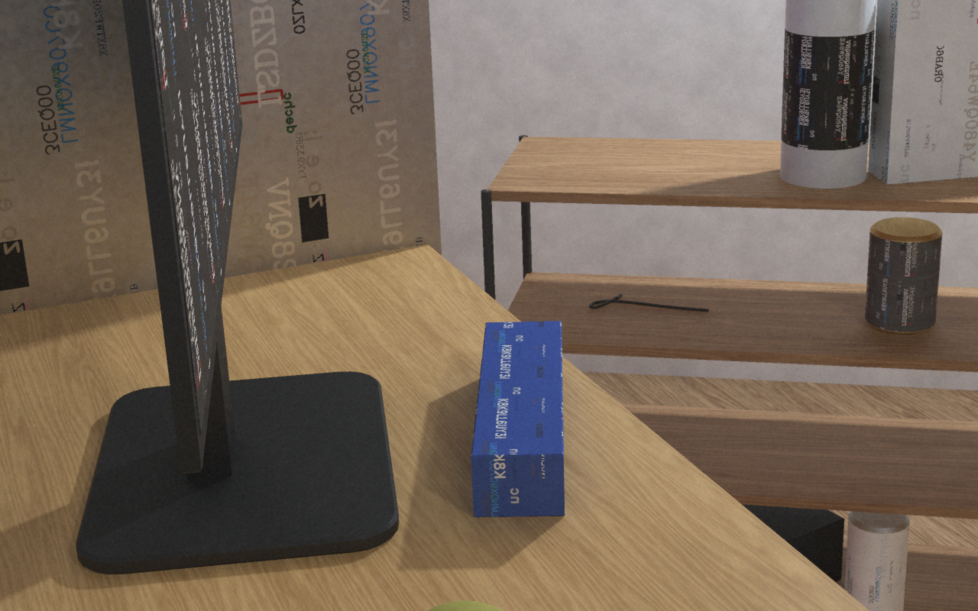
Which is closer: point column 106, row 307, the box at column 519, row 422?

Between the box at column 519, row 422 and point column 106, row 307, the nearer to the camera turns out to be the box at column 519, row 422.

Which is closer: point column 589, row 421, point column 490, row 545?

Between point column 490, row 545 and point column 589, row 421, the nearer to the camera turns out to be point column 490, row 545.

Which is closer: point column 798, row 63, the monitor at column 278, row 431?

Between the monitor at column 278, row 431 and point column 798, row 63, the nearer to the camera turns out to be the monitor at column 278, row 431.

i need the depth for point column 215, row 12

From the lens, point column 215, row 12 is about 88.1 cm away.

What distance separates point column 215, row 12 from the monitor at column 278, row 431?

The direct distance between point column 215, row 12 and the monitor at column 278, row 431 works out to 25.0 cm.

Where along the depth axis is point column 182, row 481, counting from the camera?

Point column 182, row 481 sits 85.3 cm from the camera.

